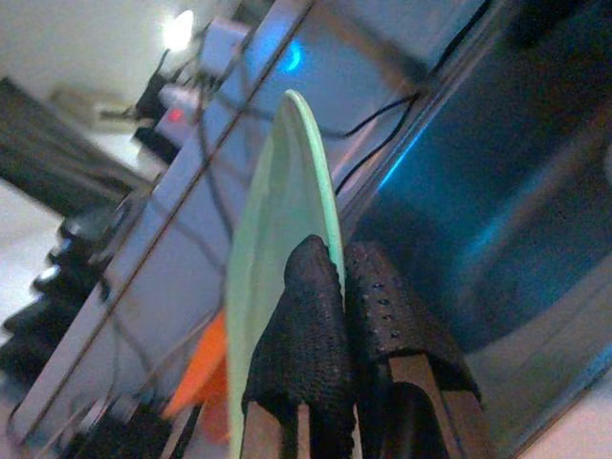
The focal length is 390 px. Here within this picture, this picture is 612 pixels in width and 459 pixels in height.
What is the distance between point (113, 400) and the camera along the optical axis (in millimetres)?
659

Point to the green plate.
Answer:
(278, 258)

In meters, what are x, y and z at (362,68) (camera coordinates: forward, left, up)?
(0.557, -0.082, 0.236)

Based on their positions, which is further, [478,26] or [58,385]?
[58,385]

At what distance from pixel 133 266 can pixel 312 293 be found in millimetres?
620

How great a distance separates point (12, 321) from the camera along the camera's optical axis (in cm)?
69.9

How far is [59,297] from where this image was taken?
0.707 metres

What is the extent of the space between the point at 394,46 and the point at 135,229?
0.460m

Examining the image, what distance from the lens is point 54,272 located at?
0.700 metres

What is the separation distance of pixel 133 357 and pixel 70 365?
112 mm

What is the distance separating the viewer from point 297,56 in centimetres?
55.1

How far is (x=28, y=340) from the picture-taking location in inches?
27.75

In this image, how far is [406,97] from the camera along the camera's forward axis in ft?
1.799

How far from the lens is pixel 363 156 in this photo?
58.0 centimetres

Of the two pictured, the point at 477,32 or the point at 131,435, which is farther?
the point at 131,435

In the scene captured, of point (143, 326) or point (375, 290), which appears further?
point (143, 326)

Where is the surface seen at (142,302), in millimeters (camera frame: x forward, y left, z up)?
(647, 277, -123)

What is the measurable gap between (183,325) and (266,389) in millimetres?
643
